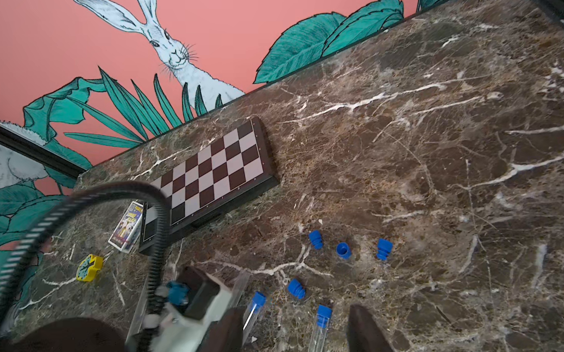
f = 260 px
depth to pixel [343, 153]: 15.7 inches
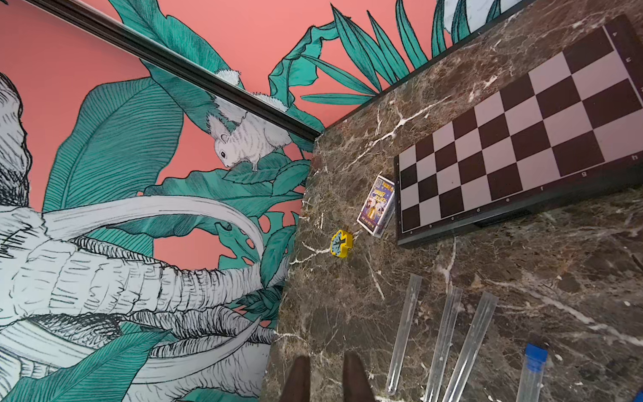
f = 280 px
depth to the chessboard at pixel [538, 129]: 11.3 inches
